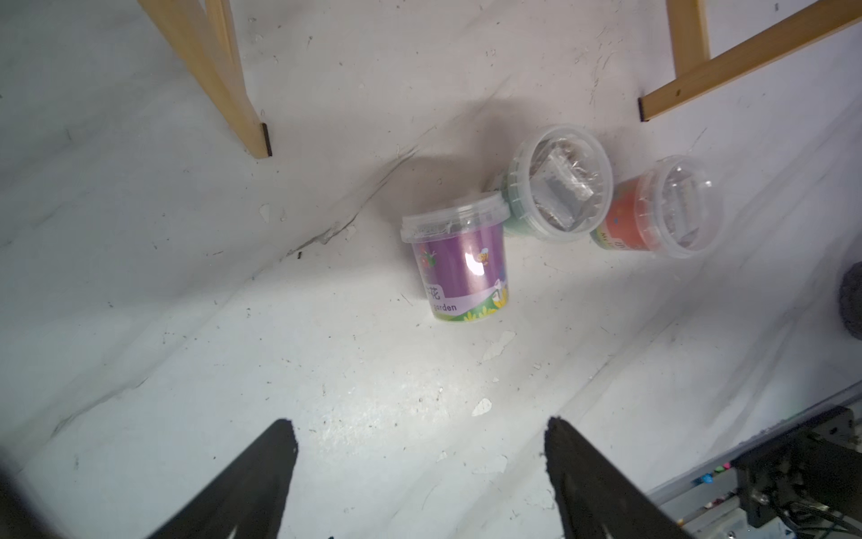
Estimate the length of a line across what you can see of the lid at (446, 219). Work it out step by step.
Real span ≈ 6.5 cm
Endpoints: (400, 233), (505, 203)
Span in the image = √((505 - 400)² + (233 - 203)²) = 109 px
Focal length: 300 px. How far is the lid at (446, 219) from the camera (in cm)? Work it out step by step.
Distance = focal length × real span / span in the image = 300 × 6.5 / 109 = 17.9 cm
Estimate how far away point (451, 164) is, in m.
0.24
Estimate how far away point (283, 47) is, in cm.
20.4
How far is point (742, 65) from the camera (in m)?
0.22
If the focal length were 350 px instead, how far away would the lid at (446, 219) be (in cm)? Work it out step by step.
Distance = focal length × real span / span in the image = 350 × 6.5 / 109 = 20.9 cm
